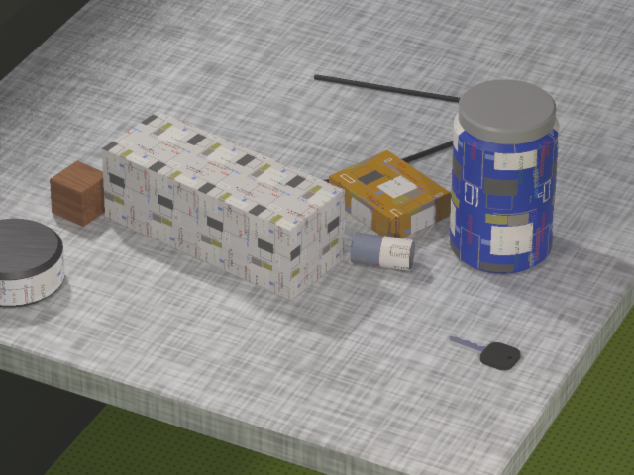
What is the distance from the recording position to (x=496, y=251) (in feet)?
7.61

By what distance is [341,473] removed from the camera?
216.3 cm

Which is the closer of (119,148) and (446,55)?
(119,148)

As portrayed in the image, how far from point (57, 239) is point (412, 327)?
0.988 ft

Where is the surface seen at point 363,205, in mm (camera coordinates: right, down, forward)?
(39, -27, 2387)

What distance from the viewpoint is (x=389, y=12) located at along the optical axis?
268.5 centimetres

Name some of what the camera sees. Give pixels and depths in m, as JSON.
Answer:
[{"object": "key", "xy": [491, 353], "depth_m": 2.243}, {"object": "jar", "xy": [503, 176], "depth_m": 2.275}]

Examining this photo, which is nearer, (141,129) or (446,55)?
(141,129)

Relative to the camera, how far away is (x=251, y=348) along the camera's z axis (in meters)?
2.25

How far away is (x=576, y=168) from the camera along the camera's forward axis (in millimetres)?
2466

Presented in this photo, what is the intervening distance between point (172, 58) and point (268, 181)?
330mm

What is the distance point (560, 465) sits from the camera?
308.0cm

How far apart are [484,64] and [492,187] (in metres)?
0.35

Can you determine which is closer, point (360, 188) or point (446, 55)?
point (360, 188)

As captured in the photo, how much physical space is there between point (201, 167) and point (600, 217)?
0.35 metres

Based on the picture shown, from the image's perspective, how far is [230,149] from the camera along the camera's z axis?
2.36 meters

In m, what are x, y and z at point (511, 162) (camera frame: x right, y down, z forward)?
(0.156, -0.060, 2.267)

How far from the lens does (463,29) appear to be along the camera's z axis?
8.726 ft
